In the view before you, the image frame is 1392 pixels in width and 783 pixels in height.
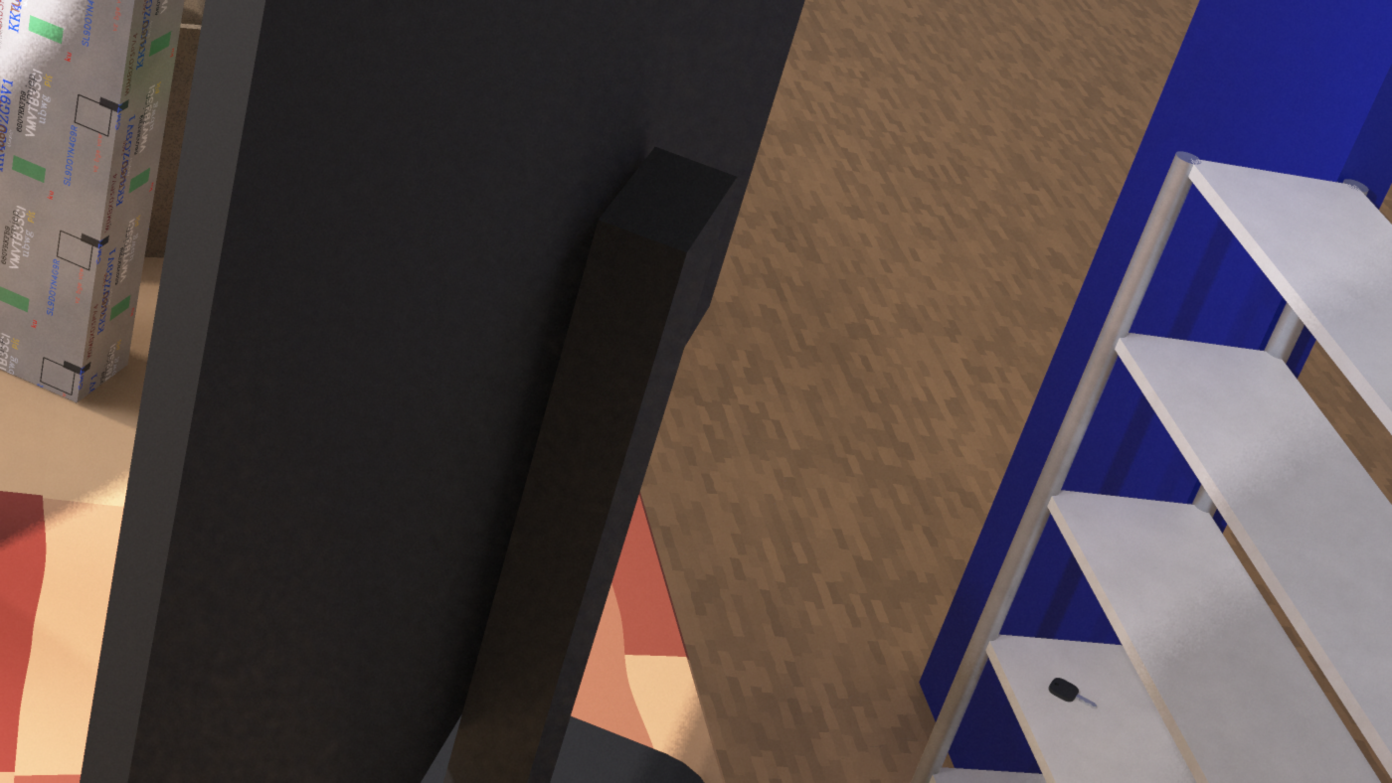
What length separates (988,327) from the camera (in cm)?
333.3

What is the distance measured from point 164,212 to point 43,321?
0.429 ft

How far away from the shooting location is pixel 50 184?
881 mm

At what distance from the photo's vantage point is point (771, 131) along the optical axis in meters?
3.734

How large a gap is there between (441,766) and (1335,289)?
1041 millimetres

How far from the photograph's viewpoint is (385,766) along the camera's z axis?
0.574 meters

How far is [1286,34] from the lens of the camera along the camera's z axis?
1.937 metres

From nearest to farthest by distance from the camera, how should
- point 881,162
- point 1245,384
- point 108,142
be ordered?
point 108,142, point 1245,384, point 881,162

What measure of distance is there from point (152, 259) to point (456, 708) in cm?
45.2

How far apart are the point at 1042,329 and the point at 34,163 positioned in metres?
2.622

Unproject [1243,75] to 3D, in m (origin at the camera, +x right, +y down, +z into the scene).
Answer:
(0.499, -0.289, 1.998)

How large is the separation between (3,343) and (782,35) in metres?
0.357

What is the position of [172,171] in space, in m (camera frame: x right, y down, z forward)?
(-0.243, -0.102, 1.018)

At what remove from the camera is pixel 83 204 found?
0.880 meters

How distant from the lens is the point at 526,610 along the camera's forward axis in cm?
63.8

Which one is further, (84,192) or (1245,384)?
(1245,384)

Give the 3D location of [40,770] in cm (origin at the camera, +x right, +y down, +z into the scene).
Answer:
(-22.3, 12.9, 74.4)

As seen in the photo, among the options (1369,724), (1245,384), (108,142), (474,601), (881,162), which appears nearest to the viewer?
(474,601)

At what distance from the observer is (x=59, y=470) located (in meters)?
0.885

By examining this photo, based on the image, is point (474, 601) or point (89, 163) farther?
point (89, 163)

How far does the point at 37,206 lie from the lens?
34.95 inches

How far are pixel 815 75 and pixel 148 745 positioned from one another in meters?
3.716

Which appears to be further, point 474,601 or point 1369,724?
point 1369,724
